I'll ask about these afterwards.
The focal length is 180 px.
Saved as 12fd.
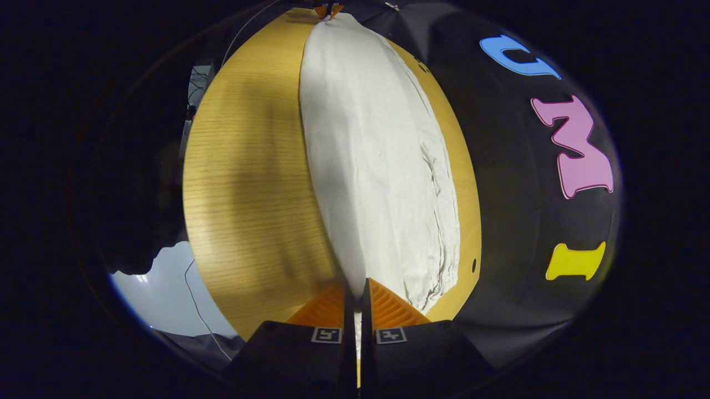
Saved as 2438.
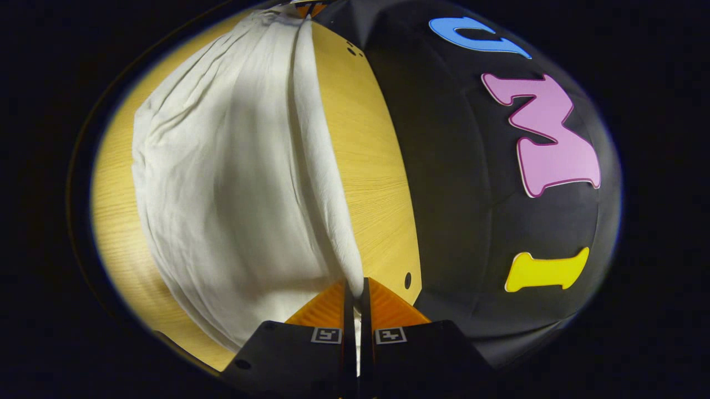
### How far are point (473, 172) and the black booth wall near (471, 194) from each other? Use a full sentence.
Measured point to point, point (473, 172) and the black booth wall near (471, 194) are 69 mm apart.

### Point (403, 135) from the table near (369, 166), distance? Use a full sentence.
The distance separating point (403, 135) and the table near (369, 166) is roughly 244 mm.

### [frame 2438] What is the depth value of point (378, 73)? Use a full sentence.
The camera is separated from point (378, 73) by 496 mm.

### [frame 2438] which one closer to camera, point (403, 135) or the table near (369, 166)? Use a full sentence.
In the comparison between point (403, 135) and the table near (369, 166), the closer to the camera is the table near (369, 166).

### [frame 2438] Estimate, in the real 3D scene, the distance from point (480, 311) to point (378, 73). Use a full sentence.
The estimated distance from point (378, 73) to point (480, 311) is 1087 mm.

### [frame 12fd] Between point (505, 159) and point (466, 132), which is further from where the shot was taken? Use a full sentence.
Of point (466, 132) and point (505, 159), the more remote from the camera is point (466, 132).

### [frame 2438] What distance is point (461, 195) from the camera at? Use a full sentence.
Measured from the camera, point (461, 195) is 436 mm away.

